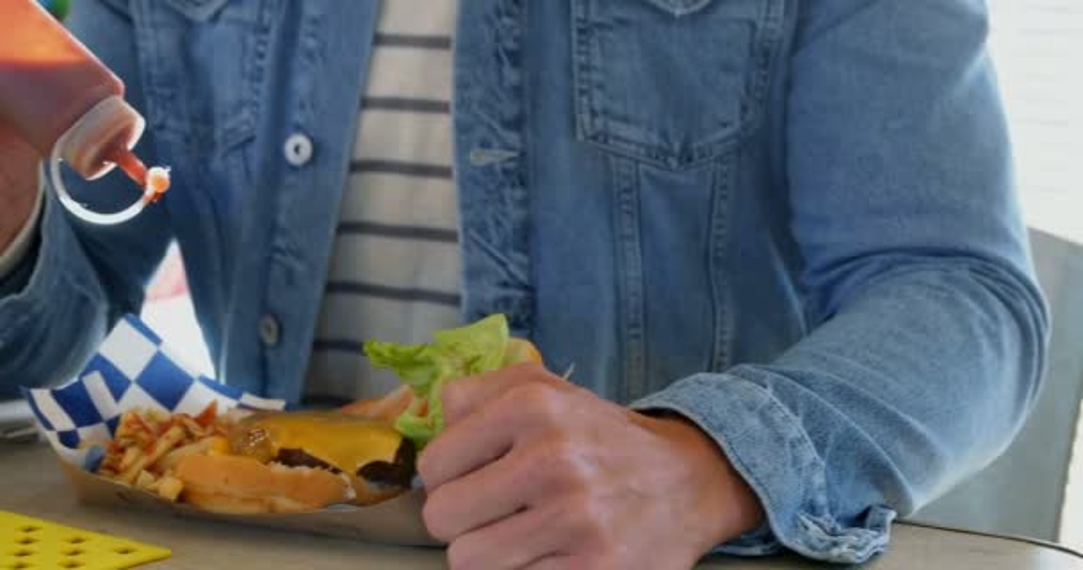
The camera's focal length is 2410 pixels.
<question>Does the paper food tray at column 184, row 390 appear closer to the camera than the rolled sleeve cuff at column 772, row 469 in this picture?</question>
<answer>No</answer>
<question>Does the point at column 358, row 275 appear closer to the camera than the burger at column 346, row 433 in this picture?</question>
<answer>No</answer>
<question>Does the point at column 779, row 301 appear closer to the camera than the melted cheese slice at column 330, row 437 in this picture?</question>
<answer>No</answer>
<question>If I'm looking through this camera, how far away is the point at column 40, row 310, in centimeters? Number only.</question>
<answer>141.2</answer>
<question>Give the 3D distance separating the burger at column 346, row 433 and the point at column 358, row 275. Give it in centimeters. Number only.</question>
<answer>33.9</answer>
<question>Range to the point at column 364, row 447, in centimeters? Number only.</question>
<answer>116.8</answer>
